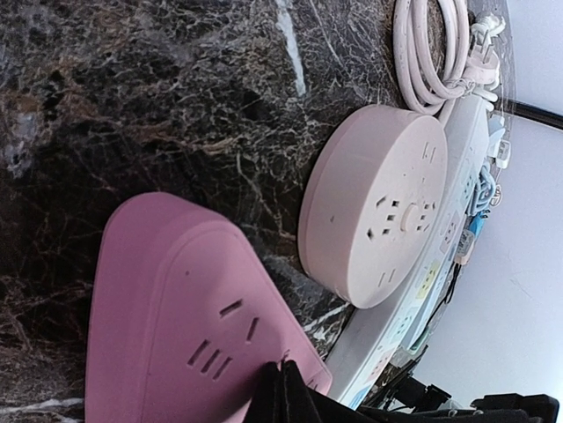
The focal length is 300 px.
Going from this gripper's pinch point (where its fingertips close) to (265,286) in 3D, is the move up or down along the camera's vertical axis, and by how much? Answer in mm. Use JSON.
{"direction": "up", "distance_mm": 34}

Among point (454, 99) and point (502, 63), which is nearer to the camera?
point (454, 99)

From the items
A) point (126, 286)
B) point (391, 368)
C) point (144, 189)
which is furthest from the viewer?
point (391, 368)

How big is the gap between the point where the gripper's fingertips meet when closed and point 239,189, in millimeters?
64

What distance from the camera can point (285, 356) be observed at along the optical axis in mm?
98

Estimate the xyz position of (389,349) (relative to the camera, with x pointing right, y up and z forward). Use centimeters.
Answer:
(9.4, -11.2, 21.7)

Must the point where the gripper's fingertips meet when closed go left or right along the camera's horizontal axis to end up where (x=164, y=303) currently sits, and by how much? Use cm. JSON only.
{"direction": "left", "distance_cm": 2.4}

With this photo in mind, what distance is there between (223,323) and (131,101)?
60 mm

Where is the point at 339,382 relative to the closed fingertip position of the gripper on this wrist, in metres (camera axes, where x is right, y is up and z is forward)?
(0.045, -0.071, 0.101)

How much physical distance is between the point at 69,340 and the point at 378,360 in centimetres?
21.4

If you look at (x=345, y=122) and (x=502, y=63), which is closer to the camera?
(x=345, y=122)

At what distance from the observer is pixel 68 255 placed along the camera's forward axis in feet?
0.225

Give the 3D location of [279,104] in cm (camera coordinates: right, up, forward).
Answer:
(0.2, 3.7, 9.9)

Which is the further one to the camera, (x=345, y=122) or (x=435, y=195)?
(x=435, y=195)

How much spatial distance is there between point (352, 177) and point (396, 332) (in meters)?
0.160

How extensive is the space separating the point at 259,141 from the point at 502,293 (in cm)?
83.4

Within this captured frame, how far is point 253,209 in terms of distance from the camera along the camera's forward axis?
109 mm

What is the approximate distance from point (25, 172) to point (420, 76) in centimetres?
17.9

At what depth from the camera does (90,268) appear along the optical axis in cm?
7.4

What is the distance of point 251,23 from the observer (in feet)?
0.263

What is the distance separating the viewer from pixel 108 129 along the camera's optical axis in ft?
0.217

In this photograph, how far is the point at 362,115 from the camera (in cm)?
11.8

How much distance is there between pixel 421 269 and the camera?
0.187 meters

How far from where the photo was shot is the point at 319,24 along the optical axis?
97 millimetres

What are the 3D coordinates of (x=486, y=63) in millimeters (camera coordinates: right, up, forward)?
(160, 112, 169)

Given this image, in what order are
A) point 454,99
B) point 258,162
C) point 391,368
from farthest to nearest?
point 391,368, point 454,99, point 258,162

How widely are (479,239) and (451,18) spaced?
0.712m
